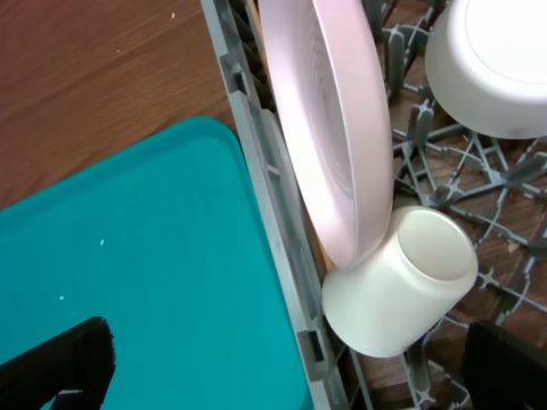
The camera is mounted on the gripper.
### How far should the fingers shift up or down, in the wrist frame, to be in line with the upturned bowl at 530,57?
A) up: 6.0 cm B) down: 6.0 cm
A

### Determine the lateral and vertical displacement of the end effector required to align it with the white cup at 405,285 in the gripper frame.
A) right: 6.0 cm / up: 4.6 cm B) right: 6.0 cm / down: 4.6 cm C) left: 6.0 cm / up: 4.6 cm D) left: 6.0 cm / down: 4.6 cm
B

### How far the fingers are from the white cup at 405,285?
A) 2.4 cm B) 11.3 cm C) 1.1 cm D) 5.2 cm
B

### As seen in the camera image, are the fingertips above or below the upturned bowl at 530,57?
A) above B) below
B

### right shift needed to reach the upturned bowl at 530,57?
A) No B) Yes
B

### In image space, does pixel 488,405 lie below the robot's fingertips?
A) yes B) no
A

